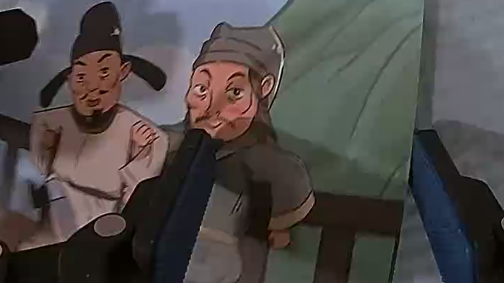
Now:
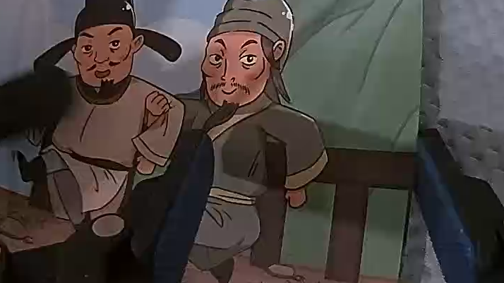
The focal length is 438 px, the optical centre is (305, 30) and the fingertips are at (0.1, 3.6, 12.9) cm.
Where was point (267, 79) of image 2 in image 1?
[254, 115]
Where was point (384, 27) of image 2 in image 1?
[378, 73]
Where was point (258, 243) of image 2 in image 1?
[239, 281]
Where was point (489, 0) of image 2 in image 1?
[486, 57]
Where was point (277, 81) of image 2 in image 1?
[264, 118]
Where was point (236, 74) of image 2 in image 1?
[222, 108]
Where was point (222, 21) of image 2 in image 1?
[209, 50]
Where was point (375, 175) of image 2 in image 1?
[363, 220]
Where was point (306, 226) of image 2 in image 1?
[288, 268]
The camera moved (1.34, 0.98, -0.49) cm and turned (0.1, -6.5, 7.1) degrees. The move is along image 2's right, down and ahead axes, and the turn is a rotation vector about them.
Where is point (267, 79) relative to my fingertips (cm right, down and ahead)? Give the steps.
Match in image 1: (254, 115)
Lens distortion: small
Without the rotation = (254, 115) rotated by (-0.1, 6.5, -7.1) degrees = (315, 118)
Disparity in x = 315 - 267 = 48 px
Pixels from centre = 315 - 305 = 10 px
Depth = (focal length · move right - pixels from centre · move ahead) / disparity = (438 · 1.34 - 10 · (-0.49)) / 48 = (586.92 - (-4.9)) / 48 = 591.82 / 48 = 12.3 cm
Right of the camera = (x - centre x) · depth / focal length = (267 - 305) · 12.3 / 438 = -1.1 cm
Down from the camera = (y - centre y) · depth / focal length = (79 - 30) · 12.3 / 438 = 1.4 cm
From the fingertips = (right, down, depth) - fingertips = (-1.1, 1.4, 12.3) - (0.1, 3.6, 12.9) = (-1.2, -2.2, -0.6) cm
Between the fingers? no
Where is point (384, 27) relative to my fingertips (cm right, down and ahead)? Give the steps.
Match in image 1: (378, 73)
Lens distortion: small
Without the rotation = (378, 73) rotated by (-0.1, 6.5, -7.1) degrees = (435, 62)
Disparity in x = 435 - 384 = 51 px
Pixels from centre = 435 - 305 = 130 px
Depth = (focal length · move right - pixels from centre · move ahead) / disparity = (438 · 1.34 - 130 · (-0.49)) / 51 = (586.92 - (-63.7)) / 51 = 650.62 / 51 = 12.8 cm
Right of the camera = (x - centre x) · depth / focal length = (384 - 305) · 12.8 / 438 = 2.3 cm
Down from the camera = (y - centre y) · depth / focal length = (27 - 30) · 12.8 / 438 = -0.1 cm
From the fingertips = (right, down, depth) - fingertips = (2.3, -0.1, 12.8) - (0.1, 3.6, 12.9) = (2.2, -3.7, -0.1) cm
Between the fingers? no
